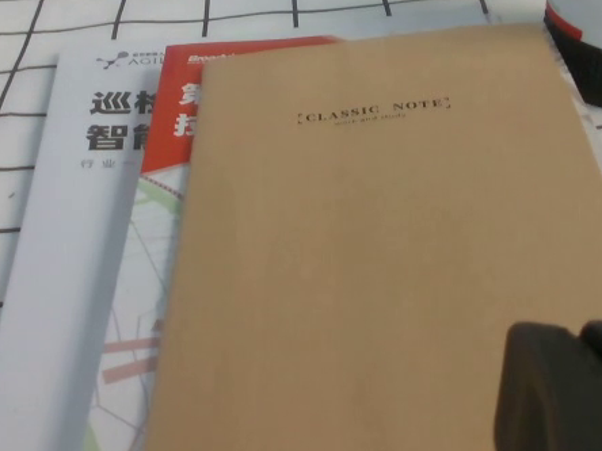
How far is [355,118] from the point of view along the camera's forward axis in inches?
13.14

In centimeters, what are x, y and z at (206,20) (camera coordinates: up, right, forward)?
(11.1, -5.1, 44.2)

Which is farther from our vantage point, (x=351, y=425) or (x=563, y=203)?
(x=563, y=203)

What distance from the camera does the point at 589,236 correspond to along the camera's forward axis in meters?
0.275

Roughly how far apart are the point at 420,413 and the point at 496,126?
0.132 meters

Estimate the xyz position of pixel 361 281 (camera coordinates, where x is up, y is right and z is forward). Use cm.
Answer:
(-1.8, 2.0, 27.0)

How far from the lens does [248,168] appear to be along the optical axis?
0.318 meters

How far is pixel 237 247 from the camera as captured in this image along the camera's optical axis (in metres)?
0.288

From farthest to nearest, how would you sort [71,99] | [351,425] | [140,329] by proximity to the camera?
1. [71,99]
2. [140,329]
3. [351,425]

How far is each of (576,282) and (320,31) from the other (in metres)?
0.212

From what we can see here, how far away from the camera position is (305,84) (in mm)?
355

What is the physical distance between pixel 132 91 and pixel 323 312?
7.16 inches

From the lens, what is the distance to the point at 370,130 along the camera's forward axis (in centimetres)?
32.7

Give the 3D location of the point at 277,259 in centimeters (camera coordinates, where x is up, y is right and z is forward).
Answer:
(-1.2, -0.8, 28.2)

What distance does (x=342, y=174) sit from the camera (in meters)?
0.310

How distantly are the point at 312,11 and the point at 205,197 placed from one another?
0.561 ft

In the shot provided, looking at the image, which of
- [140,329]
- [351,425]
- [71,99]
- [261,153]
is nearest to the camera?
[351,425]

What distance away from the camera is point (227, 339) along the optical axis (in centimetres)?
25.9

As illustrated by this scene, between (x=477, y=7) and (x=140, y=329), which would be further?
(x=477, y=7)

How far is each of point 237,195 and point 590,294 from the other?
0.414 feet

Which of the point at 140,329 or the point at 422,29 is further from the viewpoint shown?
the point at 422,29

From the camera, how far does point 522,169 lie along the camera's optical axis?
301 millimetres

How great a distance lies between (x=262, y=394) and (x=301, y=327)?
2.7 centimetres
